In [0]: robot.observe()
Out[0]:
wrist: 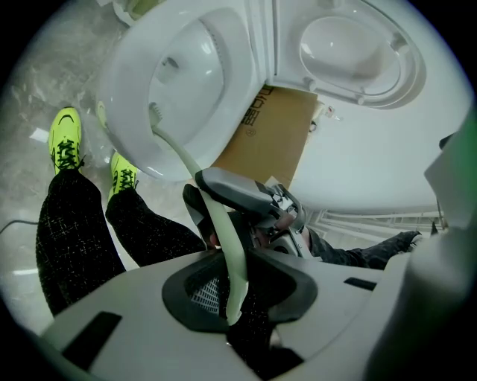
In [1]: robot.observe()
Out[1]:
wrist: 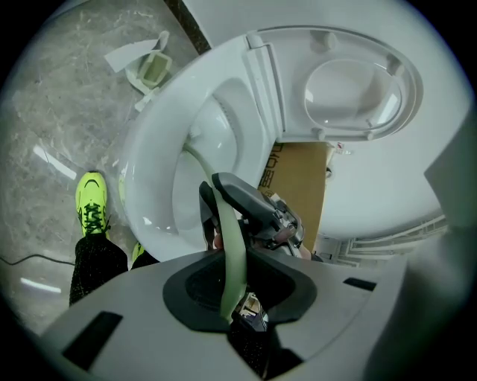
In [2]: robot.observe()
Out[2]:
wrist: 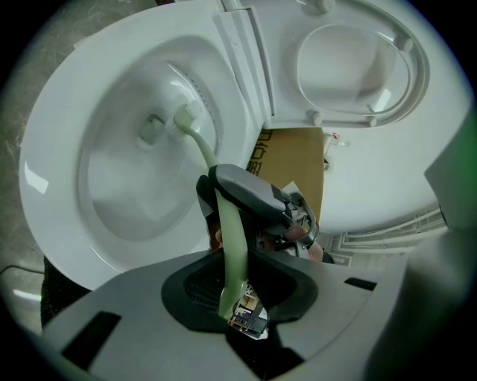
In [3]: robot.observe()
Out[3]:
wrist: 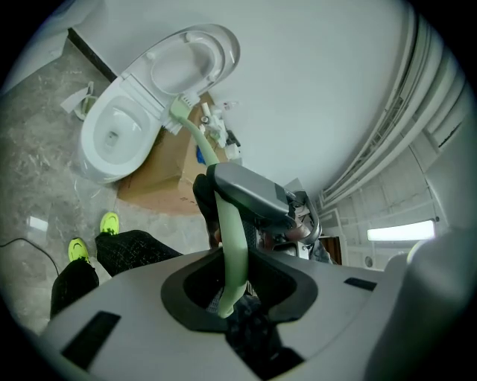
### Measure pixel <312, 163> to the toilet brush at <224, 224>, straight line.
Approximately 2147 mm

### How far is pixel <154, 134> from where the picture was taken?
Approximately 526 mm

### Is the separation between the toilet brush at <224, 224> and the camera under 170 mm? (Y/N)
Y

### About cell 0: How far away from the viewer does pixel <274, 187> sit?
Approximately 185 mm

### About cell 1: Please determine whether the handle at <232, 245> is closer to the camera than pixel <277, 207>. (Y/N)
Y

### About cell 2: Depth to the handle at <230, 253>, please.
Approximately 89 mm

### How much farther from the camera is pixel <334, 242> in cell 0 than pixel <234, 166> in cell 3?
2208 mm

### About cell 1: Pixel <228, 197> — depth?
Approximately 114 mm

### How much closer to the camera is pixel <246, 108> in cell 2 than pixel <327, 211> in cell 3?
2645 mm

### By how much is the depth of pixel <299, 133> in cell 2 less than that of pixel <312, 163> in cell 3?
1339 mm

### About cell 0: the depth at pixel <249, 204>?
Approximately 125 mm

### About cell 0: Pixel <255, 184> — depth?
Approximately 138 mm

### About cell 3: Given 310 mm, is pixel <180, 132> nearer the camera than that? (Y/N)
N

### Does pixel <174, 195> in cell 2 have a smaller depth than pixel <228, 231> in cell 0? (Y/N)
N

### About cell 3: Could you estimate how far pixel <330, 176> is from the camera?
Approximately 2171 mm

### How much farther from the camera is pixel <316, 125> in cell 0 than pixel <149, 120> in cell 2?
129 mm

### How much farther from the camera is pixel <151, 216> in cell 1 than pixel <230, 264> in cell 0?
24 mm

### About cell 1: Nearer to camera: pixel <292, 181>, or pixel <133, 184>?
Pixel <133, 184>

